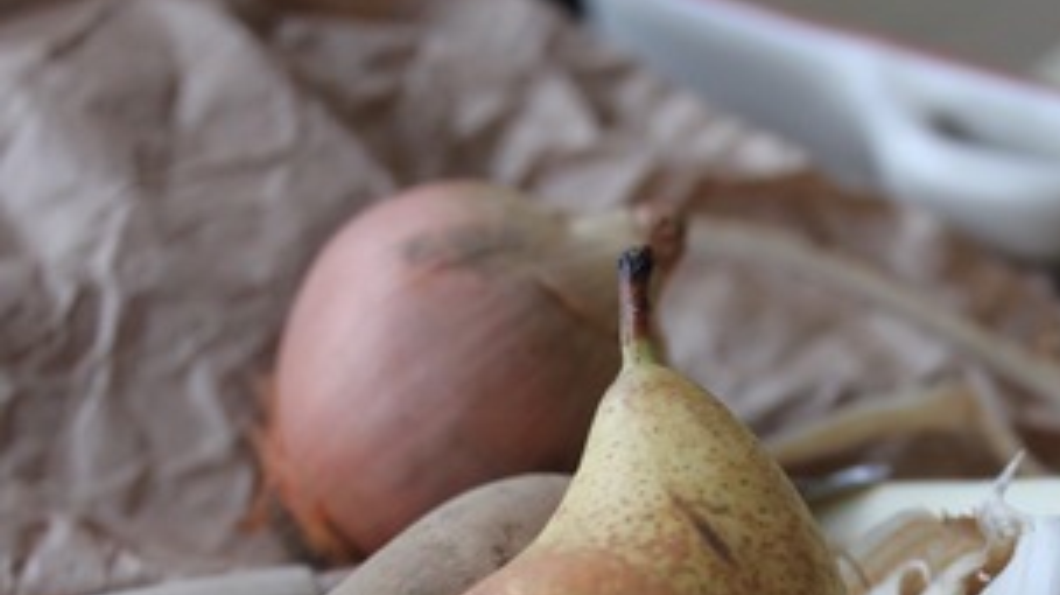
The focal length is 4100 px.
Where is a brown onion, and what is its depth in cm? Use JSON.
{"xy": [442, 355], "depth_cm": 66.1}
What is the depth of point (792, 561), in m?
0.54
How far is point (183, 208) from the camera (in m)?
0.76
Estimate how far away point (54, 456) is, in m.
0.72
